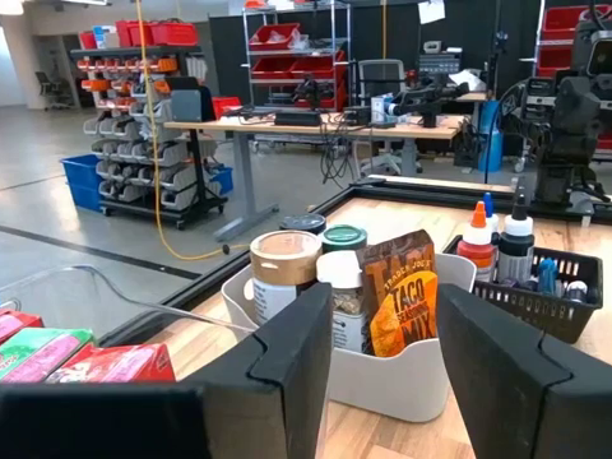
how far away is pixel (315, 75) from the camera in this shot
4.71 m
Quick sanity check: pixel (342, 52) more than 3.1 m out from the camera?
Yep
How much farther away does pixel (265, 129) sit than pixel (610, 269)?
1.87 m
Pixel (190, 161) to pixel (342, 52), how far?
2.42 m
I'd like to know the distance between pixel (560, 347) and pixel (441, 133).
2.03 m
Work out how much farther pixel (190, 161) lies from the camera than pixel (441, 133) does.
1.19 m
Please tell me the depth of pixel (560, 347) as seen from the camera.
0.07 m
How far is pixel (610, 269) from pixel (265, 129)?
2.06 m
